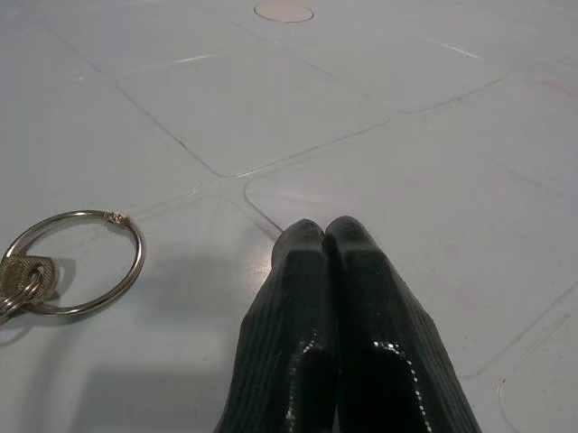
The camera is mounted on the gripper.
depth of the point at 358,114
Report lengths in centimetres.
19.1 centimetres

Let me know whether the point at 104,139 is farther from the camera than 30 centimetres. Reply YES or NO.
NO

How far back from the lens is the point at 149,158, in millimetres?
152 millimetres

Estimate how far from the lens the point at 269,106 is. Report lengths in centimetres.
18.8 centimetres

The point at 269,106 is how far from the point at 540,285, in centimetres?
13.9 centimetres

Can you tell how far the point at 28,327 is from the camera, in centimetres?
9.9 centimetres

